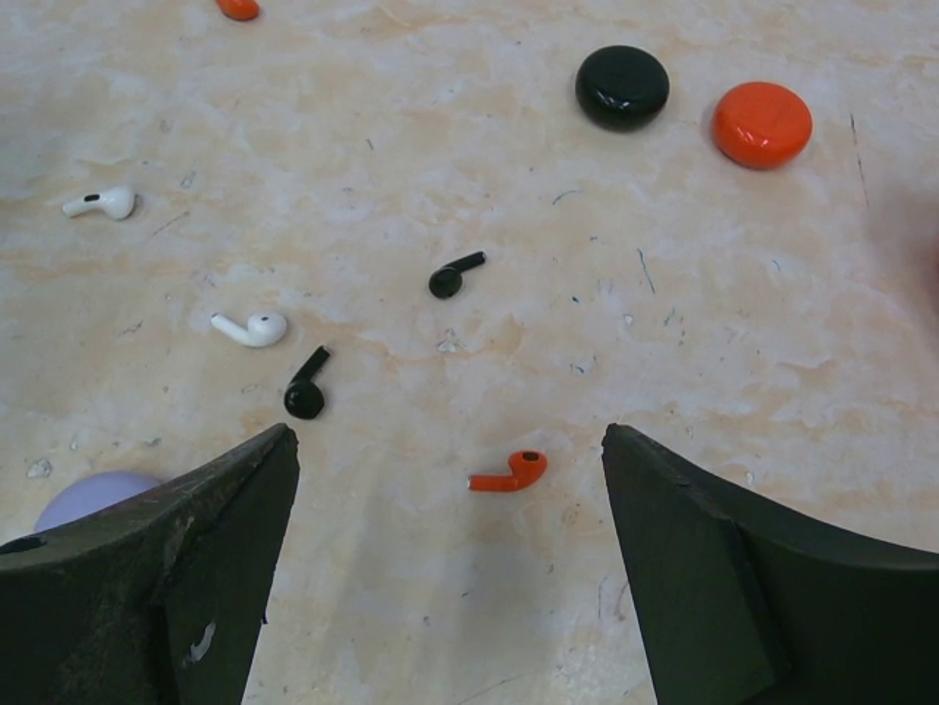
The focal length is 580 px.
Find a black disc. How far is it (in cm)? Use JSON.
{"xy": [621, 80], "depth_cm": 29.5}
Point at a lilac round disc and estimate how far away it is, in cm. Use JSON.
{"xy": [103, 491], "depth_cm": 20.6}
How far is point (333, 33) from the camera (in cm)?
32.3
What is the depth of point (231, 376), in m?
0.24
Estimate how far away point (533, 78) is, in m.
0.32
